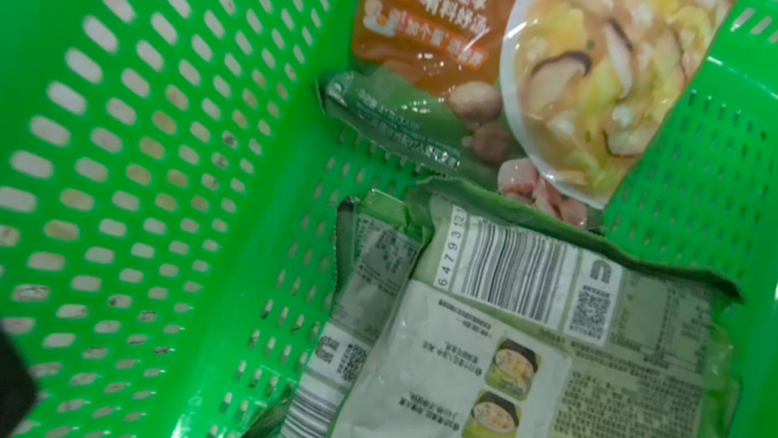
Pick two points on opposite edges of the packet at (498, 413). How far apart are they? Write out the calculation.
True span ≈ 12.4 cm
Edges: (346, 397), (725, 437)
Span in the image = √((725 − 346)² + (437 − 397)²) = 381 px
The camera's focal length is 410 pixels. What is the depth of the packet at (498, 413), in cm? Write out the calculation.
Depth = focal length × true span / span in the image = 410 × 12.4 / 381 = 13.3 cm
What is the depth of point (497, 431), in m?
0.130
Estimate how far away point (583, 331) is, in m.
0.133
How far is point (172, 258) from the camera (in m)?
0.126
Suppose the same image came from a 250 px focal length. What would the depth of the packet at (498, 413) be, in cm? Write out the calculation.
Depth = focal length × true span / span in the image = 250 × 12.4 / 381 = 8.1 cm
